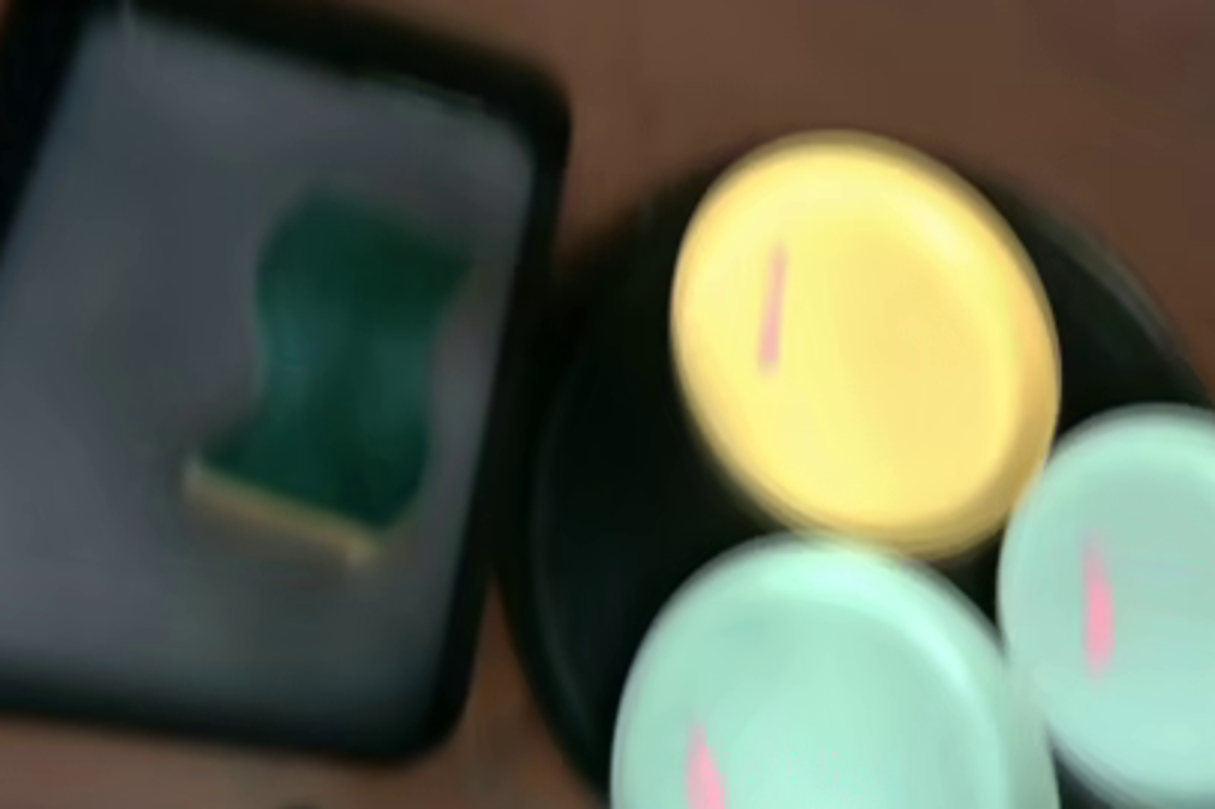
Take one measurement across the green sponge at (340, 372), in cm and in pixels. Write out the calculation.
Physical size ≈ 11.7 cm
Edges: (285, 531), (392, 222)
Size in pixels = √((392 − 285)² + (531 − 222)²) = 327 px
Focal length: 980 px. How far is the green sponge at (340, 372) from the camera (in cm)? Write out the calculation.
Distance from the camera = focal length × physical size / size in pixels = 980 × 11.7 / 327 = 35.1 cm
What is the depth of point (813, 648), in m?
0.39
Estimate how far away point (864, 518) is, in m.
0.41
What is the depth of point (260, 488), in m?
0.31
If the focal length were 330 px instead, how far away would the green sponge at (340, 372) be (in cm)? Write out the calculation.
Distance from the camera = focal length × physical size / size in pixels = 330 × 11.7 / 327 = 11.8 cm
